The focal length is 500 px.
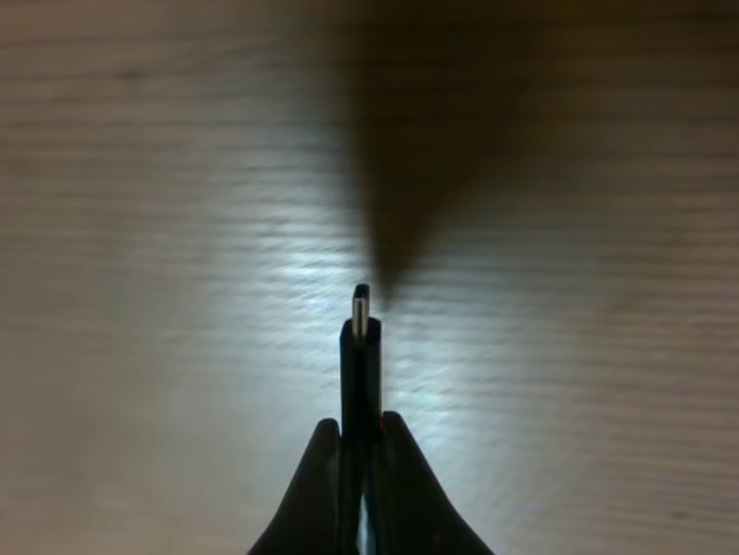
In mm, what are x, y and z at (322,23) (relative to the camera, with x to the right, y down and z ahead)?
(-9, -47, 91)

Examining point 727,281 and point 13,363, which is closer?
point 727,281

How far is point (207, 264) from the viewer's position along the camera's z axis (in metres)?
0.116

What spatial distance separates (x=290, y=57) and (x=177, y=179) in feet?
0.119

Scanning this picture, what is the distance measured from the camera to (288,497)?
68 mm

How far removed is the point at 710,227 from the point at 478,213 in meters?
0.045

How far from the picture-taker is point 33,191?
0.112 metres

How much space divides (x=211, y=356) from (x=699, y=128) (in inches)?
4.62

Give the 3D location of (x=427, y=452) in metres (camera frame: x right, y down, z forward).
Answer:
(0.015, 0.047, 0.135)

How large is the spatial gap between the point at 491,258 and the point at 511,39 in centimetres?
4.3

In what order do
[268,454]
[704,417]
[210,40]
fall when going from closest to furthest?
[210,40] < [704,417] < [268,454]

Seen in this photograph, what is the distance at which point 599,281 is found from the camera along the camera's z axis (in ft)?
0.356

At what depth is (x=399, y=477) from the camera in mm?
73

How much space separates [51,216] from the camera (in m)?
0.114

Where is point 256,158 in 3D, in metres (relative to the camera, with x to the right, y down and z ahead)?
(-0.024, -0.025, 0.104)

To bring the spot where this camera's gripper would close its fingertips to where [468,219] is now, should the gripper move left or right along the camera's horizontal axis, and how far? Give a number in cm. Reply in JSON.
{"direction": "right", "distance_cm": 2.6}

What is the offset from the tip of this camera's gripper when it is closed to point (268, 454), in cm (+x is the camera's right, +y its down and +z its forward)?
(-2.4, 1.6, 4.7)

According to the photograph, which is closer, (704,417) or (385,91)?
(385,91)

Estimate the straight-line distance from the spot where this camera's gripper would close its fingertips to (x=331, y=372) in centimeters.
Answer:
3.4

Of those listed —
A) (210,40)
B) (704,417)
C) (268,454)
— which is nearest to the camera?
(210,40)

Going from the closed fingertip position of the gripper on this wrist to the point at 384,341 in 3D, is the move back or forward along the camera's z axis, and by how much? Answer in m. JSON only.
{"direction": "forward", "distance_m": 0.026}

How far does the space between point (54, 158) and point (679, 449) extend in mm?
163

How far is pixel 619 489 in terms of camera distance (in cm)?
13.4

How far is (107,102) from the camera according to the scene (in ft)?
0.332

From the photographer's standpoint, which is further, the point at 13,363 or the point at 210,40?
the point at 13,363

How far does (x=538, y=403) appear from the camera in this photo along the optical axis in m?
0.124

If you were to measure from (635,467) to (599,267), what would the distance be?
5.9 centimetres
